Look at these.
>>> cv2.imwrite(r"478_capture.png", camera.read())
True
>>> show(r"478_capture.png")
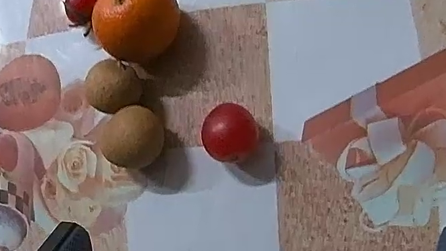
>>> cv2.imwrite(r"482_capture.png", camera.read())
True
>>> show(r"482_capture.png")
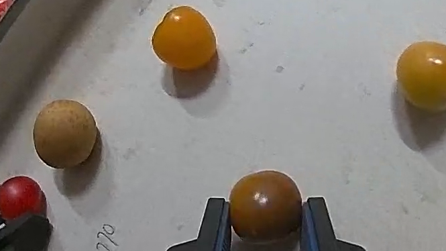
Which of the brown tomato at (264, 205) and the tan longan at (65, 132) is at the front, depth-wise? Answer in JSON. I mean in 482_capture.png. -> {"estimate": "brown tomato"}
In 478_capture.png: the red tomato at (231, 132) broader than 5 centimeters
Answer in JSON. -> {"estimate": false}
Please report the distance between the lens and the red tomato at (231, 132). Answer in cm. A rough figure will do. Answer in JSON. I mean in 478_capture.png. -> {"estimate_cm": 15}
